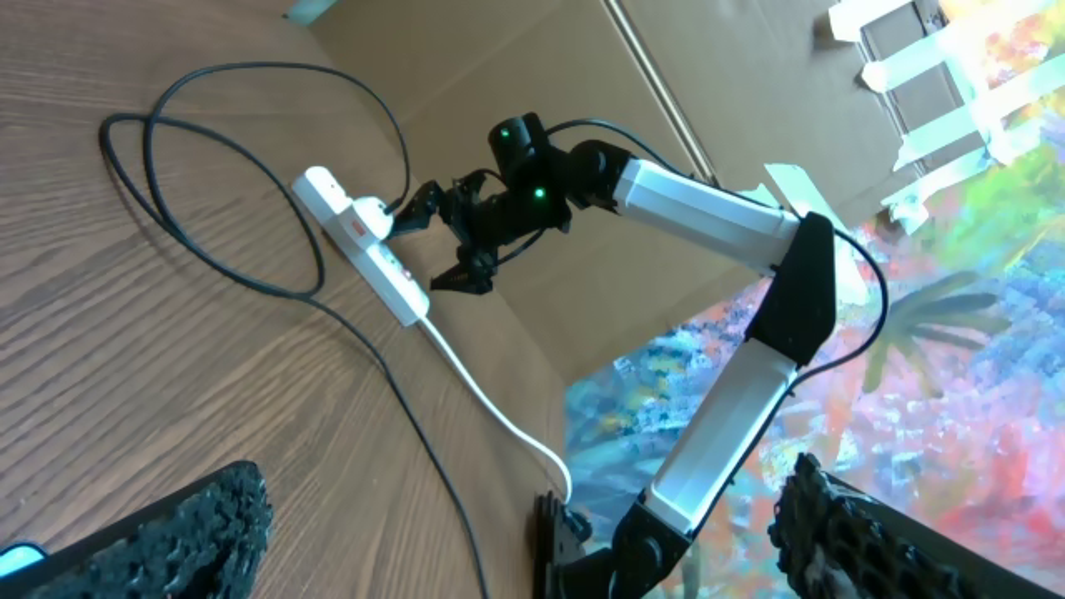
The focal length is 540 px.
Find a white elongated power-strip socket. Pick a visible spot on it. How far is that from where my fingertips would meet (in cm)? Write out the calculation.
Where the fingertips would meet: at (528, 492), depth ≈ 9.5 cm
White elongated power-strip socket: at (353, 218), depth ≈ 57.7 cm
Forward = object depth − fingertip depth = 57.7 − 9.5 = 48.2 cm
Right of the fingertips ≈ -19.2 cm
Down from the fingertips ≈ -12.1 cm
Straight-line distance = √(forward² + right² + down²) = √(48.2² + (-19.2)² + (-12.1)²) = 53.3 cm
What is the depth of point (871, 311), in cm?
103.2
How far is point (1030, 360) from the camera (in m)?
1.04
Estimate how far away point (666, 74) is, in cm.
89.6
